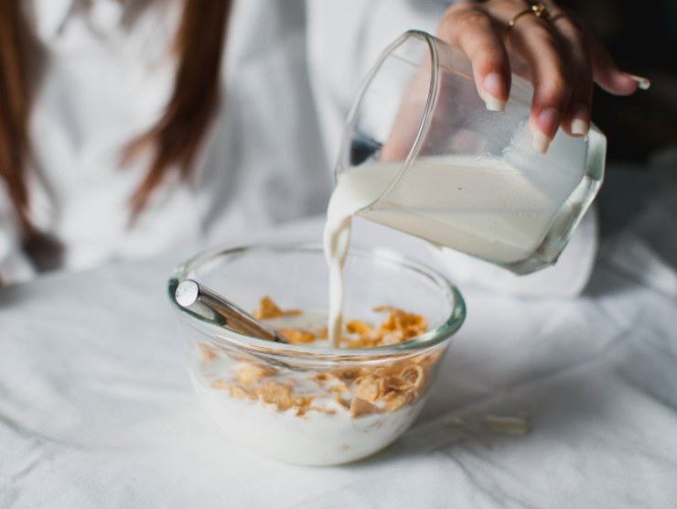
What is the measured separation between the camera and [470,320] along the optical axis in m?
0.68

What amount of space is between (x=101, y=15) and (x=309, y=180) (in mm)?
354

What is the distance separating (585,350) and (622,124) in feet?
5.45

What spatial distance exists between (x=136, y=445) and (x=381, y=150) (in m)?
0.26

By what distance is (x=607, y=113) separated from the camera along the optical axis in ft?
7.09

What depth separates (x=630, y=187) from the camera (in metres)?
1.00

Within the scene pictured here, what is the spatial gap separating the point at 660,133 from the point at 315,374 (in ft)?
6.09

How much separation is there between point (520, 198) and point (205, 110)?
566 mm

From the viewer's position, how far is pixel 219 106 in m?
0.99

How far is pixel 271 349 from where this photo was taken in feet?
1.38

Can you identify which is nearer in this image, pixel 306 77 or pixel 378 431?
pixel 378 431

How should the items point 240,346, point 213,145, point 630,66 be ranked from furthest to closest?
point 630,66
point 213,145
point 240,346

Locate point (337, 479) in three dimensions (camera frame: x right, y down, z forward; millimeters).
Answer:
(-1, 133, 453)

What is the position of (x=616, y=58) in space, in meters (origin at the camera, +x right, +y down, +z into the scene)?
(0.82, -0.58, 2.24)

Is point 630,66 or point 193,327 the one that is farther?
point 630,66

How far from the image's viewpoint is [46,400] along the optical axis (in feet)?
1.70

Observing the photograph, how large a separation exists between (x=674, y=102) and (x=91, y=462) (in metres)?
1.98

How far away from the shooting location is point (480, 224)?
48cm

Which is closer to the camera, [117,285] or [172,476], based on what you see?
[172,476]

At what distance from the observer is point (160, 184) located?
958mm

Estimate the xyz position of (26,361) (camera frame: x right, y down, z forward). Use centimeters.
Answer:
(-23, 8, 56)

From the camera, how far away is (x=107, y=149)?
0.96 m

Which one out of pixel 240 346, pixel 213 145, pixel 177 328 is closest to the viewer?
pixel 240 346
